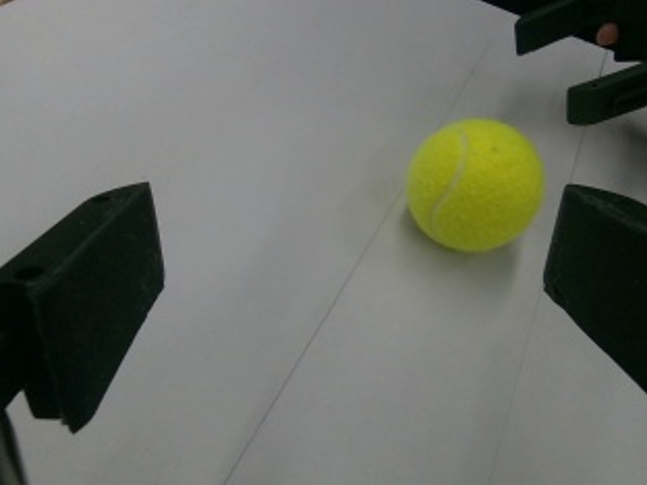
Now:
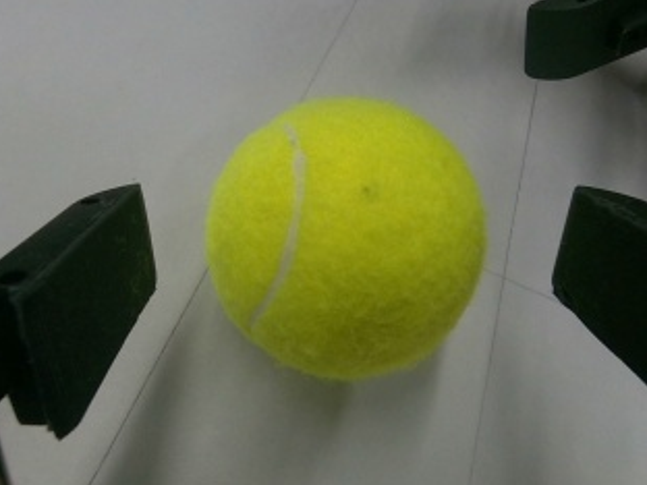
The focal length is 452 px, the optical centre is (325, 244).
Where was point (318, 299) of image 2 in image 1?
[470, 193]
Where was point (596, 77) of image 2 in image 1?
[623, 136]
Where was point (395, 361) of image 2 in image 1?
[499, 231]
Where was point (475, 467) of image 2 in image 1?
[535, 321]
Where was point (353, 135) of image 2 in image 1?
[487, 132]
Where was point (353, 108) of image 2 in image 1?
[485, 123]
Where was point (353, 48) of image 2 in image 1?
[464, 110]
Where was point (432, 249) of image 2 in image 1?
[519, 177]
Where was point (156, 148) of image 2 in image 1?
[360, 151]
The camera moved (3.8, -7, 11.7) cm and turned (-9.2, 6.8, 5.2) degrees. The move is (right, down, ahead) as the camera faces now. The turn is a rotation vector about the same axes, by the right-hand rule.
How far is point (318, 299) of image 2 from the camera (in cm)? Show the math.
Same point in image 1: (470, 193)
Lens distortion: small
Without the rotation = (470, 193) rotated by (9.2, -6.8, -5.2) degrees = (408, 109)
Parallax in y = 109 - 299 = -190 px
Pixels from centre = 109 - 244 = -135 px
Depth = (focal length * move down - pixels from centre * move ahead) / parallax = (452 * (-7) - (-135) * 11.7) / (-190) = (-3164 - (-1579.5)) / (-190) = -1584.5 / (-190) = 8.3 cm
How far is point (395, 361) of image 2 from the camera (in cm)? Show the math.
Same point in image 1: (499, 231)
Lens distortion: small
Without the rotation = (499, 231) rotated by (9.2, -6.8, -5.2) degrees = (438, 146)
Parallax in y = 146 - 361 = -215 px
Pixels from centre = 146 - 244 = -98 px
Depth = (focal length * move down - pixels from centre * move ahead) / parallax = (452 * (-7) - (-98) * 11.7) / (-215) = (-3164 - (-1146.6)) / (-215) = -2017.4 / (-215) = 9.4 cm
